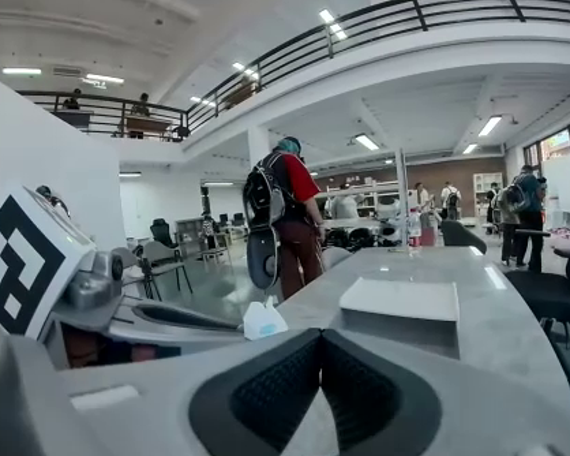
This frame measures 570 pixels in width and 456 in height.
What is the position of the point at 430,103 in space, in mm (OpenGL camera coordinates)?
(2323, 2133, -2569)

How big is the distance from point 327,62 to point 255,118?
4.656 feet

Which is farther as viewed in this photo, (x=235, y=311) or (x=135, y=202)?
(x=135, y=202)

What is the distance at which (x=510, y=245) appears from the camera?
206.9 centimetres

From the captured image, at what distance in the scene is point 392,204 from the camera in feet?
7.052

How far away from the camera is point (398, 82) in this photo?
1.848 metres

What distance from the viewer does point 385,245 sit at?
7.232ft

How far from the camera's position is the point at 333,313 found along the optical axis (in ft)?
1.692

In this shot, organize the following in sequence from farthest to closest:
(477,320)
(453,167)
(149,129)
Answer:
(149,129)
(453,167)
(477,320)

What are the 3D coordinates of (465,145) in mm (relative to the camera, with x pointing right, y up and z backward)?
(4191, 2030, -3522)

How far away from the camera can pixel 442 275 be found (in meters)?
0.578

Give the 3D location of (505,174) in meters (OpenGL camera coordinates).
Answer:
(5.084, 1.329, -3.069)

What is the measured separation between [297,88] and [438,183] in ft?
13.663

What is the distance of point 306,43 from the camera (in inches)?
102.56

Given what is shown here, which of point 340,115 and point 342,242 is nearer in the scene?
point 342,242

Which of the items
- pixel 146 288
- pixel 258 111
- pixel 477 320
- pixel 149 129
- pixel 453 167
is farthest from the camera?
pixel 149 129

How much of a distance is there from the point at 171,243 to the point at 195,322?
6.026 m

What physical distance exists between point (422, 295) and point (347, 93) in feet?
8.621

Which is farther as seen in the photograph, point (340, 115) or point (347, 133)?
point (347, 133)

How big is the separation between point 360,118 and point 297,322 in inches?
153.11

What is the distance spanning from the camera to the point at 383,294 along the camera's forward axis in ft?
1.377

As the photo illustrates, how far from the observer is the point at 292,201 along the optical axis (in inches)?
58.15

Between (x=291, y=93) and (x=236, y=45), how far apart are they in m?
2.328
